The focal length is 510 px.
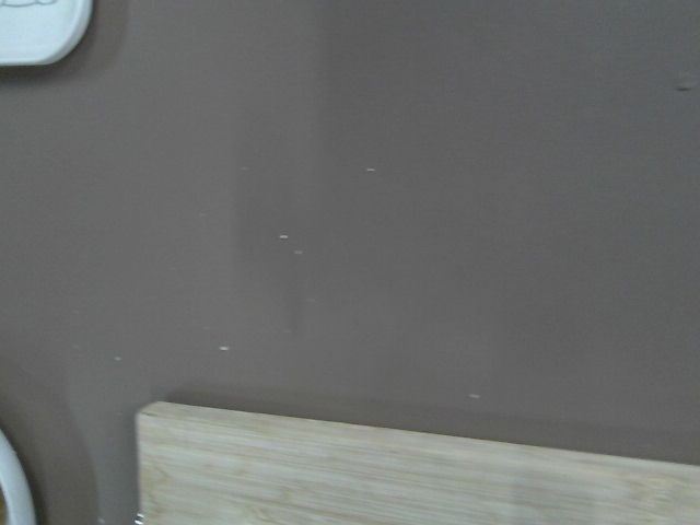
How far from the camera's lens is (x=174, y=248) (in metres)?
0.281

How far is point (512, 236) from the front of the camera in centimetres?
22.4

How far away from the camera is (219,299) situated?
0.900ft

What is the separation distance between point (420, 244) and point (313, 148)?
7.1cm

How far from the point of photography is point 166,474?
27.3cm

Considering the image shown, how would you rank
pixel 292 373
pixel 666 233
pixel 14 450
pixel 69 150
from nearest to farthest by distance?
1. pixel 666 233
2. pixel 292 373
3. pixel 69 150
4. pixel 14 450

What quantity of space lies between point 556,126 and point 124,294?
0.245 meters

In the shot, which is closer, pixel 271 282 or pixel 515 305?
pixel 515 305

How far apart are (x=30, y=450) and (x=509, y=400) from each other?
30.2cm

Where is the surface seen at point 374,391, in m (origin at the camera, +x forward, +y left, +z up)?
(0.250, -0.011, -0.064)

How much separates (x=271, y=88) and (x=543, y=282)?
6.32 inches

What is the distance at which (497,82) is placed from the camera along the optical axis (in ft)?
0.727

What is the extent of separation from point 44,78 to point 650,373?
0.356 m

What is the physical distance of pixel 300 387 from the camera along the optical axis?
0.860 ft

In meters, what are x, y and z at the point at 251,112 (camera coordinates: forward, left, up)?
(0.259, 0.051, 0.076)

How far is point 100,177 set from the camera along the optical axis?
293 mm

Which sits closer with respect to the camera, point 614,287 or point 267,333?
point 614,287

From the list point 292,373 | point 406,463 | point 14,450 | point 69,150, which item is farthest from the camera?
point 14,450

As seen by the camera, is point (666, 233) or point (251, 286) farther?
point (251, 286)

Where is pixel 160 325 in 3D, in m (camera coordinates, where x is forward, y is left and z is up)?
(0.287, 0.109, -0.037)

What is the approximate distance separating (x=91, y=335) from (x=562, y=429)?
26.4 centimetres

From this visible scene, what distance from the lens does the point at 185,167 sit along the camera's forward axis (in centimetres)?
27.4

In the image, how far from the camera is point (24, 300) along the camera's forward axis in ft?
1.046
